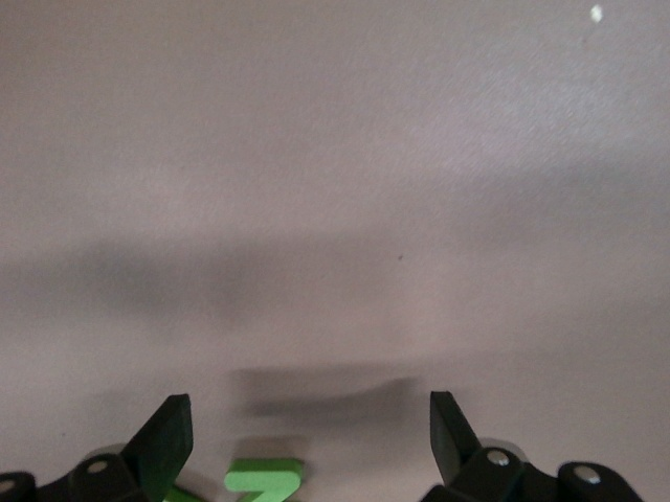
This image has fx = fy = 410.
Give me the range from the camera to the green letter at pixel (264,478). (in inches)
6.5

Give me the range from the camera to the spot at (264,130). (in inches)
6.0

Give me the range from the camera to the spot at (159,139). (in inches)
6.1

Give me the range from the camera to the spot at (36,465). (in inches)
6.9

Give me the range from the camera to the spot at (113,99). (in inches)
6.1

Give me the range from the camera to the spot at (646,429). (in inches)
6.4

